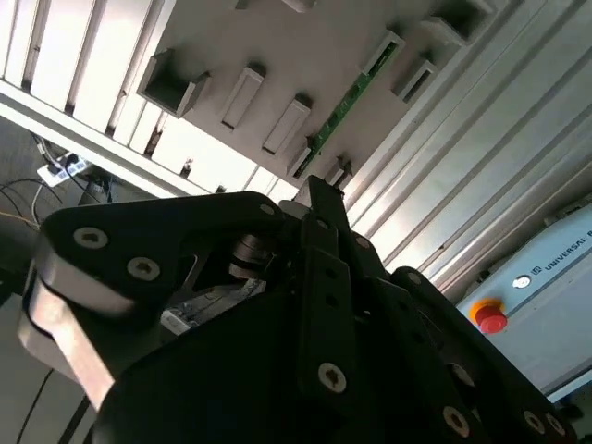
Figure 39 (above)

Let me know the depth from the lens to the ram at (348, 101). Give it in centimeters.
Approximately 30.5 cm

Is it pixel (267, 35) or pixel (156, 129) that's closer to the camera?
Pixel (267, 35)

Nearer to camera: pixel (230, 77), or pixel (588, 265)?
Pixel (230, 77)

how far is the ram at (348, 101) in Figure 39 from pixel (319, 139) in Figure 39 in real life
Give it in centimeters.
Approximately 4.1 cm

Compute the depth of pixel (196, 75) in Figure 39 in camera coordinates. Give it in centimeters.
Approximately 31.3 cm

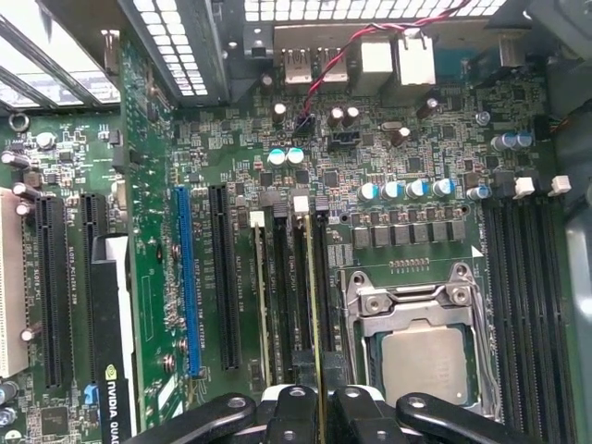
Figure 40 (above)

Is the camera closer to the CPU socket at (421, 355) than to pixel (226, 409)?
No

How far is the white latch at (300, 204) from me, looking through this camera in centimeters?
Approximately 17.2 cm

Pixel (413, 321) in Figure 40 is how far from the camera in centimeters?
Approximately 18.6 cm

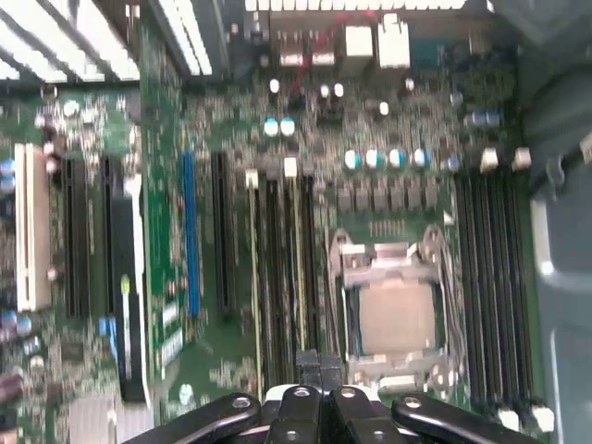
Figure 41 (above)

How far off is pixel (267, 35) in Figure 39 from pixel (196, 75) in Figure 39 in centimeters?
Approximately 7.0 cm

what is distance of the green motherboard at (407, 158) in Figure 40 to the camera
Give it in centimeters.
Approximately 19.6 cm

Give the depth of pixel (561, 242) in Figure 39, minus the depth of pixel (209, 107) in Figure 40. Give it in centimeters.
15.9 cm

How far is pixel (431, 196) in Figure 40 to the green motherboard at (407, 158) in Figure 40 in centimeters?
Approximately 2.4 cm

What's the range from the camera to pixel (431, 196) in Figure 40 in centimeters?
Approximately 19.6 cm

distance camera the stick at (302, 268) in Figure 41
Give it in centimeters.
Approximately 21.2 cm

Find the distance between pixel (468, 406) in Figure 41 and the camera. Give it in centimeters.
Approximately 21.5 cm

